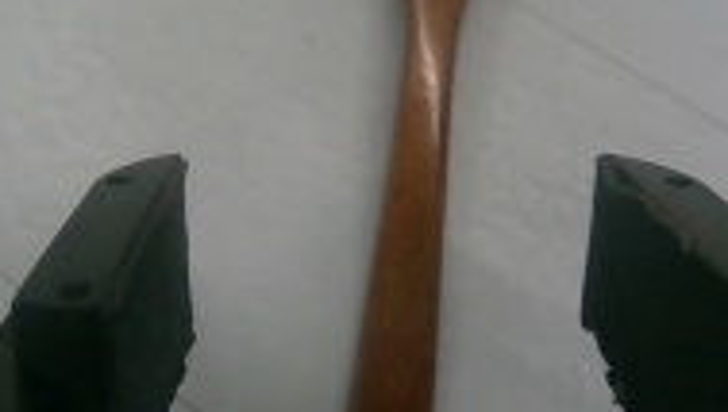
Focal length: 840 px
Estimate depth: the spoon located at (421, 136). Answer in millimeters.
About 143 mm.
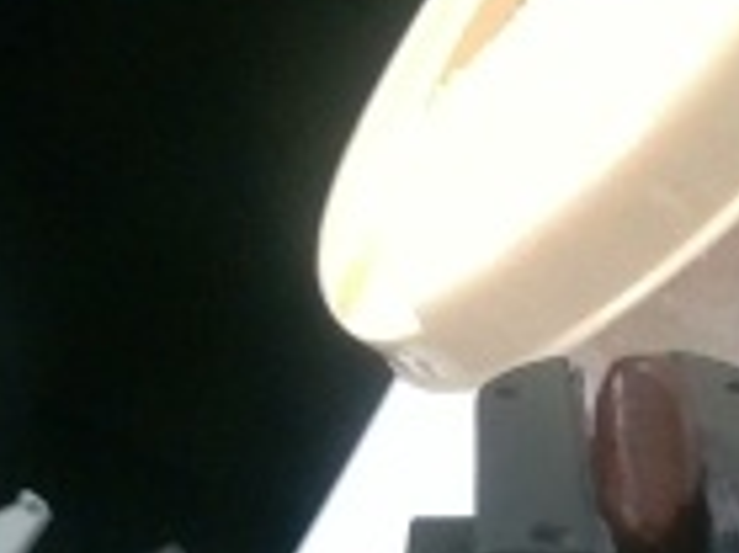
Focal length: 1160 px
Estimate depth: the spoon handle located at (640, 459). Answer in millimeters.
About 91 mm.
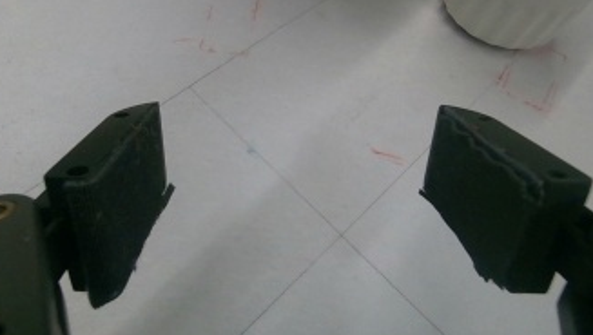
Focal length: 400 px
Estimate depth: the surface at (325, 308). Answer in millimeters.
About 137 mm.
